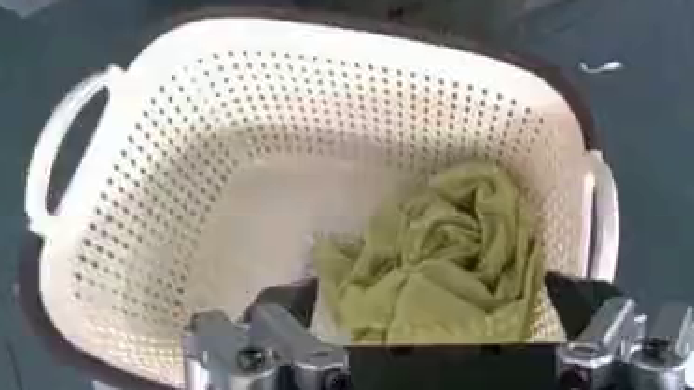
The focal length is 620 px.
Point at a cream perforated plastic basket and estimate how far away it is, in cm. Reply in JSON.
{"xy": [275, 122], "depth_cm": 60.2}
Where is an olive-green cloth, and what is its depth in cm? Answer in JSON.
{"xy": [437, 278], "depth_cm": 51.3}
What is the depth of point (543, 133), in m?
0.499
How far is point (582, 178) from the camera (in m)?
0.443
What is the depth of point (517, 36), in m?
0.720
